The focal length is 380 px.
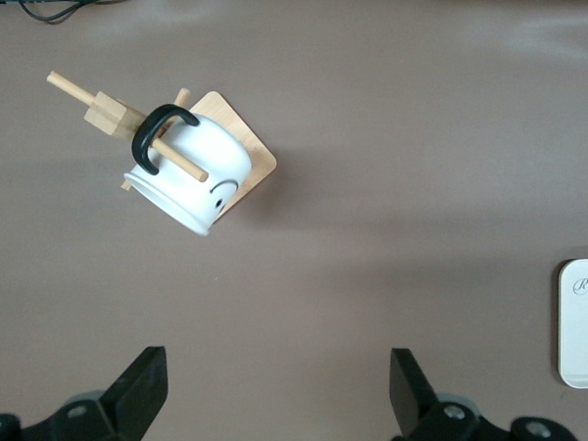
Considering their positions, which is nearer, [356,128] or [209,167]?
[209,167]

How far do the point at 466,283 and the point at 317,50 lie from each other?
459 millimetres

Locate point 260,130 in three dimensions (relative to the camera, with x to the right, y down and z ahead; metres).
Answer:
(-0.055, -0.147, 0.626)

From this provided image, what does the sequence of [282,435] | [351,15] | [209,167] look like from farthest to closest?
[282,435], [351,15], [209,167]

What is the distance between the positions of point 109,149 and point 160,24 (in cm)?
22.0

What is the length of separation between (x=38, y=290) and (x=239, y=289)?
34.5cm

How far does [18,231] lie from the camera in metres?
0.649

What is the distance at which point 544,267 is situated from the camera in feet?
2.046

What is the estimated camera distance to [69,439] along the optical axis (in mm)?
93

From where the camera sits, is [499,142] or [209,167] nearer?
[209,167]

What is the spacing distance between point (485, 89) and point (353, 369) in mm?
516

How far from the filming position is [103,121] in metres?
0.293

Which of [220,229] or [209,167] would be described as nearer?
[209,167]

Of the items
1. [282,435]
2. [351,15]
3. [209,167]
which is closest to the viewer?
[209,167]

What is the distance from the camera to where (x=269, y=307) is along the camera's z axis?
0.642m

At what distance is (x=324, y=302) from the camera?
63.9cm

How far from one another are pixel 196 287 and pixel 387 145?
15.64 inches

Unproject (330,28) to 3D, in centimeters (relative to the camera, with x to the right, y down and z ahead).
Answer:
(6.0, -31.0, 61.4)

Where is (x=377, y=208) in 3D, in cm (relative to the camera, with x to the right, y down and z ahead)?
(13.9, -2.0, 62.7)

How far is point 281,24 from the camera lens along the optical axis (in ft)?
2.021

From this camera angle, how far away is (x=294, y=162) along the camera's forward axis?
627mm

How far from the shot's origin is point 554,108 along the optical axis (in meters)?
0.609

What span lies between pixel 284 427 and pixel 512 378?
1.316ft
